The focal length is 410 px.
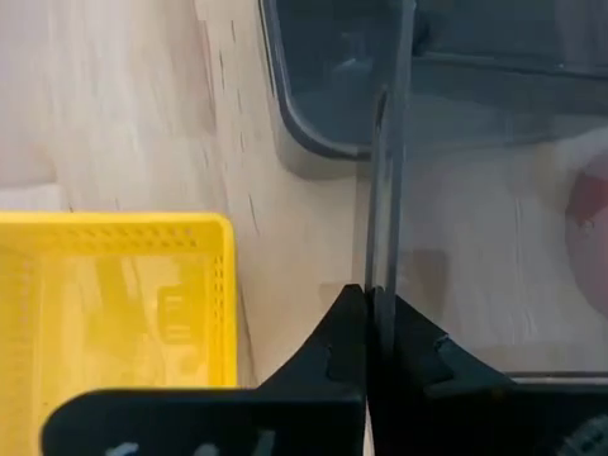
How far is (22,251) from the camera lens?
0.695 feet

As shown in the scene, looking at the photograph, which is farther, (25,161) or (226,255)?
(25,161)

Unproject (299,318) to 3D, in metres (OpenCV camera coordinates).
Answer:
(-0.002, 0.056, 0.255)

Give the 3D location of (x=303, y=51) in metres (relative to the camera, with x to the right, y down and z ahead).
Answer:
(0.000, -0.113, 0.262)

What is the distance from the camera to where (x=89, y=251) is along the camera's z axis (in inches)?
8.79

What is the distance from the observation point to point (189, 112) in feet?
0.832

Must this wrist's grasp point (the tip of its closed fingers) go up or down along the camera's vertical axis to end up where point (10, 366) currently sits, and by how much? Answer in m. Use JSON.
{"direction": "down", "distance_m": 0.048}

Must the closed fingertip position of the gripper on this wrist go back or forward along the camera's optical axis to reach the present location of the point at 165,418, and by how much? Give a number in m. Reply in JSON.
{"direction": "back", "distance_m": 0.073}

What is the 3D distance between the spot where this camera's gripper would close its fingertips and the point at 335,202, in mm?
160

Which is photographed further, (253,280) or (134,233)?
(253,280)

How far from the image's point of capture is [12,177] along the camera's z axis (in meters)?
0.235

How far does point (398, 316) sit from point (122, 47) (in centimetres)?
24.5

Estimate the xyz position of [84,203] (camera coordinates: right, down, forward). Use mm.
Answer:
(-124, -14, 240)

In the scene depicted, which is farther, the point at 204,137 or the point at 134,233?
the point at 204,137

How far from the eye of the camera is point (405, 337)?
75mm

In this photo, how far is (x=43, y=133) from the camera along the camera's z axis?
0.786ft

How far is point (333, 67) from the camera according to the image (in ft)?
0.870

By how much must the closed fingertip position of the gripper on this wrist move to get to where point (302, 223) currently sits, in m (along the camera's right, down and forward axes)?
(-0.018, -0.022, 0.151)

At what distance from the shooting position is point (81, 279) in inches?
9.15

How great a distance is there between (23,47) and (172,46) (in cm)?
8.1

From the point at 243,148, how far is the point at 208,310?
3.93 inches

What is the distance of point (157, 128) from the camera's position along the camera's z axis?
25.0 centimetres

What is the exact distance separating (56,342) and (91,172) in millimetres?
95

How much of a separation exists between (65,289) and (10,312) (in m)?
0.030

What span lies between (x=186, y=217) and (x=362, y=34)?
0.177 meters
